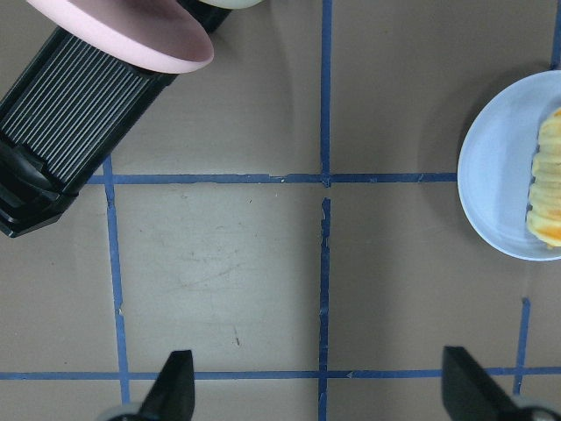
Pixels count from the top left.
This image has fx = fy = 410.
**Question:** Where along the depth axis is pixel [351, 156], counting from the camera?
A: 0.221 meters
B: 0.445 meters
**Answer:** B

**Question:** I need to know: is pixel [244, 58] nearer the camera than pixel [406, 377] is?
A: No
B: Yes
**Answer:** B

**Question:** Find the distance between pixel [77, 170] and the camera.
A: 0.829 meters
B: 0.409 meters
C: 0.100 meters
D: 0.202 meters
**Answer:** B

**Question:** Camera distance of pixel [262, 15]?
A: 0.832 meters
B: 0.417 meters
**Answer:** B

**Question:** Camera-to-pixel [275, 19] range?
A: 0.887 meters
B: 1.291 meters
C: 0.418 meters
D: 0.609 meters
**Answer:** C

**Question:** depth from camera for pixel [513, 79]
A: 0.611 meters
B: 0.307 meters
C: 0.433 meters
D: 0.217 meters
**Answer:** C

